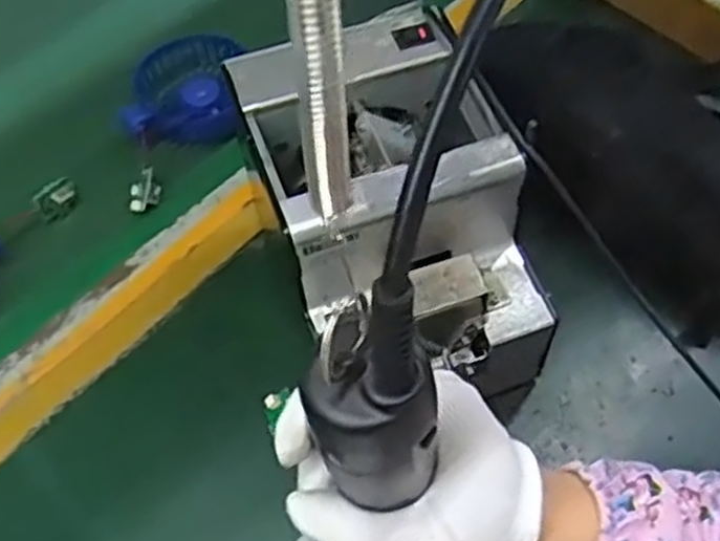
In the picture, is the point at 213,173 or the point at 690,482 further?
the point at 213,173

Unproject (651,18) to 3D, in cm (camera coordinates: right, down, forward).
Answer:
(21.6, -18.5, 59.8)

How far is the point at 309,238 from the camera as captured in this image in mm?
387

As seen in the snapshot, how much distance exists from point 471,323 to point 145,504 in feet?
0.693

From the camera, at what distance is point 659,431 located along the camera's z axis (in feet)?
1.519

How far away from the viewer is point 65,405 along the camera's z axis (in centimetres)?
49.1

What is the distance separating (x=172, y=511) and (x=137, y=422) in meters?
0.058

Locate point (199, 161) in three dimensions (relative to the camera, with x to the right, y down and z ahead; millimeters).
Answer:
(-110, -74, 580)

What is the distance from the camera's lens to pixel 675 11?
57.6 cm

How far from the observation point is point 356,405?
0.219 m

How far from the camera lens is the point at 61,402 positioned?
0.494 metres

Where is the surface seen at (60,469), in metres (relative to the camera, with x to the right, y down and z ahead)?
(-0.171, 0.115, 0.475)

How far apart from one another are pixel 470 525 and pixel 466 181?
0.165 meters

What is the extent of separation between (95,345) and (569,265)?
299 mm

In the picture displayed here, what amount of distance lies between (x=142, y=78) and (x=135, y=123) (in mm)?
43

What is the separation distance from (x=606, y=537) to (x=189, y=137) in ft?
1.290

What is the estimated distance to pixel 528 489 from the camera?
0.312 meters

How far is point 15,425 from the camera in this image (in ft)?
1.605

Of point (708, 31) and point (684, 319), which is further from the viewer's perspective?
point (708, 31)

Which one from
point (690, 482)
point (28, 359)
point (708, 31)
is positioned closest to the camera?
point (690, 482)

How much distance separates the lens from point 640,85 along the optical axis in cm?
50.9

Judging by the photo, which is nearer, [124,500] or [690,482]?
[690,482]

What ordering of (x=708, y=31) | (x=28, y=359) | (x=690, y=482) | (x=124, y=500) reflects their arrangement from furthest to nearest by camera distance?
(x=708, y=31) → (x=28, y=359) → (x=124, y=500) → (x=690, y=482)
